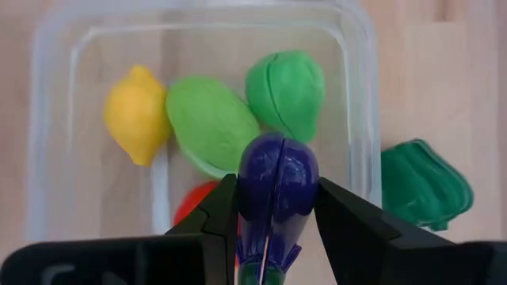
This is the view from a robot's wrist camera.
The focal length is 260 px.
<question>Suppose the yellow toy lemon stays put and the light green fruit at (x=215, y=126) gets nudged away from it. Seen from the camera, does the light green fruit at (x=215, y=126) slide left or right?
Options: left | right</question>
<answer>right</answer>
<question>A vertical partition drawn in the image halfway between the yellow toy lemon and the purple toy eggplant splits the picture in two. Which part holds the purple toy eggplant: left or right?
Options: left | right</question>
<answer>right</answer>
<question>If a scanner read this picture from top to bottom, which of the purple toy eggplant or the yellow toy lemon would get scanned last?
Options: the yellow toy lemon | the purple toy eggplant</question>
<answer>the purple toy eggplant</answer>
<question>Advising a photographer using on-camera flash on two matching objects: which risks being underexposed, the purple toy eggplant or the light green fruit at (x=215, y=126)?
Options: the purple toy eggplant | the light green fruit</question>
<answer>the light green fruit</answer>
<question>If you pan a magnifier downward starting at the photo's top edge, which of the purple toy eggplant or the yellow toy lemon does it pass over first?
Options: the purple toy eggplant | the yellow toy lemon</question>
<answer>the yellow toy lemon</answer>
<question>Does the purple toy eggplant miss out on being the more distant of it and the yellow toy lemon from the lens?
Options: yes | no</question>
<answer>yes</answer>
